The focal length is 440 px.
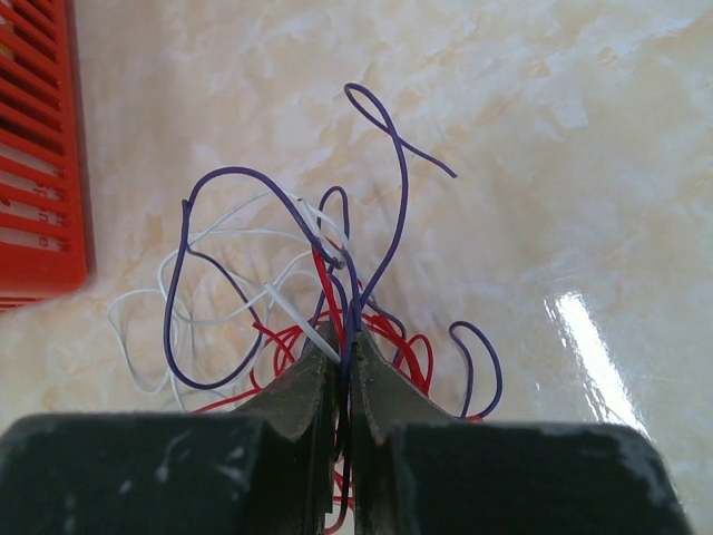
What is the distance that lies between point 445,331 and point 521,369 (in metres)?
0.035

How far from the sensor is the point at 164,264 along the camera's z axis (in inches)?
9.32

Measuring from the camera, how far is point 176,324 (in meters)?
0.230

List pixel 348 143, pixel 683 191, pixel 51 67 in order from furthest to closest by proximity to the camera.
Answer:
pixel 51 67 > pixel 348 143 > pixel 683 191

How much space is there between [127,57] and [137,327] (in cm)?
16.9

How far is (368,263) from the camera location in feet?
0.677

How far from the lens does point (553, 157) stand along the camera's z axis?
19.1cm

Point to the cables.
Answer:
(324, 290)

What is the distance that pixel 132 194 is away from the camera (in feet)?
0.824

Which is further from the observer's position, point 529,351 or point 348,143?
point 348,143

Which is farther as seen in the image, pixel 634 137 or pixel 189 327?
pixel 189 327

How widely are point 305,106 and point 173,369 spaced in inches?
6.04

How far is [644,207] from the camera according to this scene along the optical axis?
0.178 m

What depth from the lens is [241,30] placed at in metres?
0.249

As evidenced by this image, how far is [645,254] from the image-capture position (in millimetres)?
176

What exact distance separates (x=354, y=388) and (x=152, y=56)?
264 mm

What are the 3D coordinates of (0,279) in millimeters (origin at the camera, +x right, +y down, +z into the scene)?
(-158, 4, 192)

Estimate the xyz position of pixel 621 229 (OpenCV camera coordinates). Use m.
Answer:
(0.110, -0.018, 0.180)
